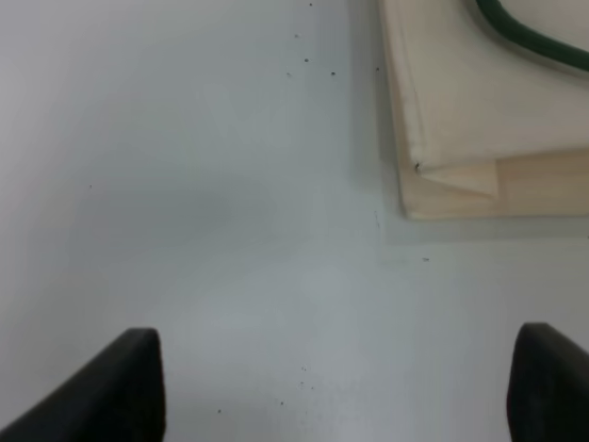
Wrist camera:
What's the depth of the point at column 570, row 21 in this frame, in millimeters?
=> It's 490mm away.
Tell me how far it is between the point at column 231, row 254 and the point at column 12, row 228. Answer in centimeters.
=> Just about 14.3cm.
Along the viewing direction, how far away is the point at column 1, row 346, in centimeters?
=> Somewhere near 38.1cm.
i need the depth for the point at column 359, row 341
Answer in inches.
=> I'd say 14.6in.
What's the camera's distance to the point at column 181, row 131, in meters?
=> Close to 0.460m.
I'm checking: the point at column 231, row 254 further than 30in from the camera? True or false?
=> false
